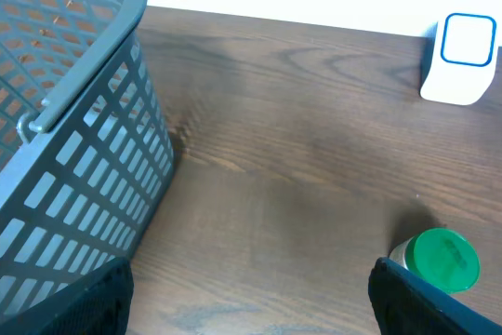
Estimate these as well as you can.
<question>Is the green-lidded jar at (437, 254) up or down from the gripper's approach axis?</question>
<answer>down</answer>
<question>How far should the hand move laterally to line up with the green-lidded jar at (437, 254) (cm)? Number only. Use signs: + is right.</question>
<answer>+20.1</answer>
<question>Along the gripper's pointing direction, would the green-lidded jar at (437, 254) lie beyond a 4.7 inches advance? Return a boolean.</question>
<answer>True</answer>
